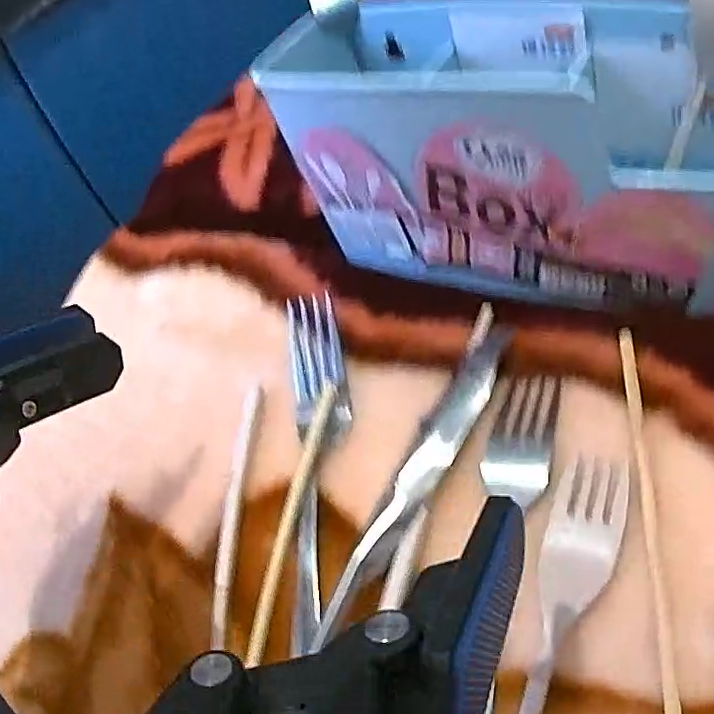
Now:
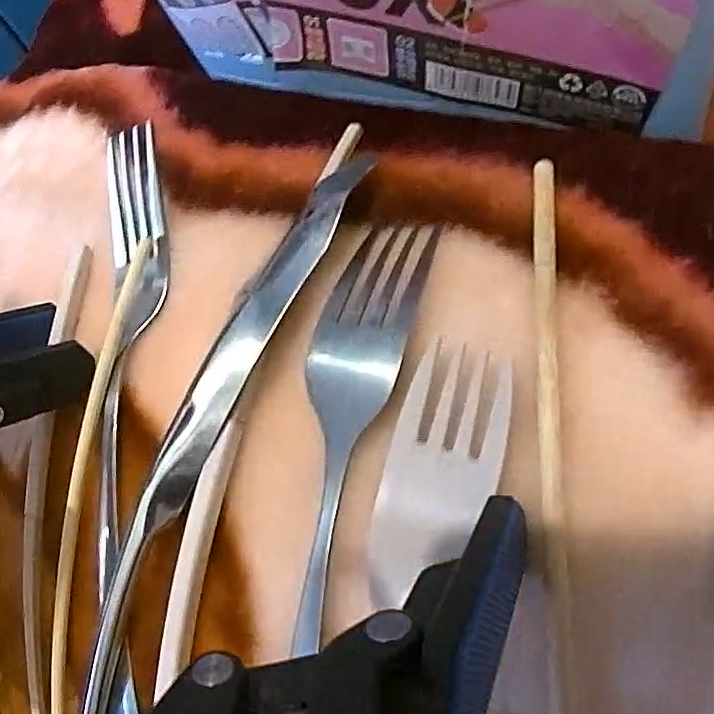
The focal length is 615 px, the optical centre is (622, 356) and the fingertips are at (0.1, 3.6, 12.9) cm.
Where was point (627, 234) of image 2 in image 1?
[682, 377]
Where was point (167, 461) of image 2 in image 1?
[369, 539]
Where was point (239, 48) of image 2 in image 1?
[387, 244]
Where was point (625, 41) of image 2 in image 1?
[674, 256]
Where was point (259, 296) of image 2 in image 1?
[438, 427]
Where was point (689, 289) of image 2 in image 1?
out of view
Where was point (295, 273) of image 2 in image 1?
[467, 411]
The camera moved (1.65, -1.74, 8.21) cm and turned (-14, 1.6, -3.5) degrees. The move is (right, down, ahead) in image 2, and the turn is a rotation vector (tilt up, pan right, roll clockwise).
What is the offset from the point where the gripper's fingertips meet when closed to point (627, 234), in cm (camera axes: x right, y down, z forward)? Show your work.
In image 1: (682, 377)
Lens distortion: small
Without the rotation = (682, 377) rotated by (14, -1.6, 3.5) degrees = (669, 228)
Shift in x = 669 - 627 = 42 px
Pixels from centre = 669 - 622 = 47 px
Depth = (focal length * move right - pixels from centre * move ahead) / shift = (615 * 1.65 - 47 * 8.21) / 42 = (1014.75 - 385.87) / 42 = 628.88 / 42 = 15.0 cm
Right of the camera = (x - centre x) * depth / focal length = (627 - 622) * 15.0 / 615 = 0.1 cm
Down from the camera = (y - centre y) * depth / focal length = (234 - 356) * 15.0 / 615 = -3.0 cm
From the fingertips = (right, down, depth) - fingertips = (0.1, -3.0, 15.0) - (0.1, 3.6, 12.9) = (0.0, -6.6, 2.1) cm
Would the fingertips close on that exact spot? no
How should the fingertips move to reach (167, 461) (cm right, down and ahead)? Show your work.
In image 1: (369, 539)
Lens distortion: too large to triangulate
Depth ≈ 11.7 cm
Right of the camera ≈ -11.0 cm
Down from the camera ≈ 2.5 cm
From the fingertips = (right, down, depth) - fingertips = (-11.0, 2.5, 11.7) - (0.1, 3.6, 12.9) = (-11.1, -1.1, -1.2) cm
Would the fingertips close on that exact spot? no
